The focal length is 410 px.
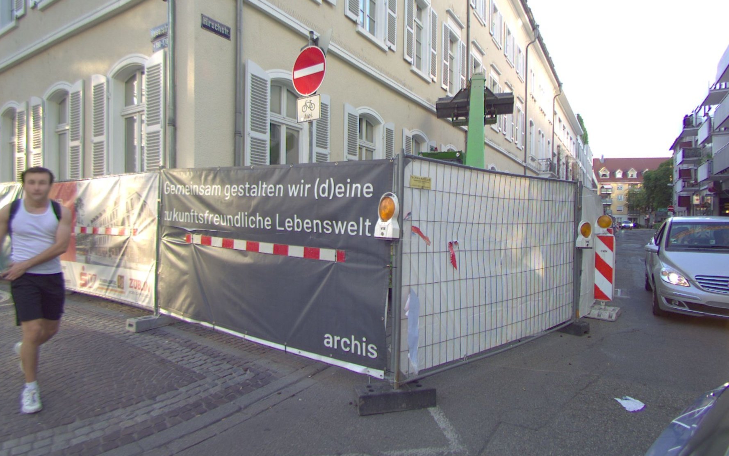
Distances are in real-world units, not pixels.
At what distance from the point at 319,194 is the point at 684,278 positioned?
5.88 m

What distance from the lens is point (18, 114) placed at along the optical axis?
9176 millimetres

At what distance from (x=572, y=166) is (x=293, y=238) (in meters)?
53.2

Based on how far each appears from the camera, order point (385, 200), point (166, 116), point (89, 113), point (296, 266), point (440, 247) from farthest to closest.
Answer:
1. point (89, 113)
2. point (166, 116)
3. point (296, 266)
4. point (440, 247)
5. point (385, 200)

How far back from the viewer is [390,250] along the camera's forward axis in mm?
3405

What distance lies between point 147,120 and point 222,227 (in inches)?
123

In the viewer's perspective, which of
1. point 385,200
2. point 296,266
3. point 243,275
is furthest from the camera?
point 243,275

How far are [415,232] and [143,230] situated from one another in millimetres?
4035

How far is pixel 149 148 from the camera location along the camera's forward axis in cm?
643

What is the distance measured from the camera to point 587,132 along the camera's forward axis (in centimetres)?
6645

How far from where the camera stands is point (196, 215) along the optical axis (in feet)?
15.6

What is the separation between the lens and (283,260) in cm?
405

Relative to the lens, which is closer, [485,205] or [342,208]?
[342,208]

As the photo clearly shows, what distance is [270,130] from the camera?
734 cm

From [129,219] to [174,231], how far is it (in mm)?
1221

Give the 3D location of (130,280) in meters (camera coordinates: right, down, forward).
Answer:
(-3.27, 0.70, 5.67)

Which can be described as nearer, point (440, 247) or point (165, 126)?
point (440, 247)

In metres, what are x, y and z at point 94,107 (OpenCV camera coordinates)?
(-4.92, -2.11, 7.32)

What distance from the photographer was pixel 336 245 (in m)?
3.67

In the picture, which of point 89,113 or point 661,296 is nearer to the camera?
point 661,296

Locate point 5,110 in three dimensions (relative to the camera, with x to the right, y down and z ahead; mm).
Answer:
(-8832, -2780, 9820)

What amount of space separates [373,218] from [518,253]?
2.00 metres

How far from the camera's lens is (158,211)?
208 inches
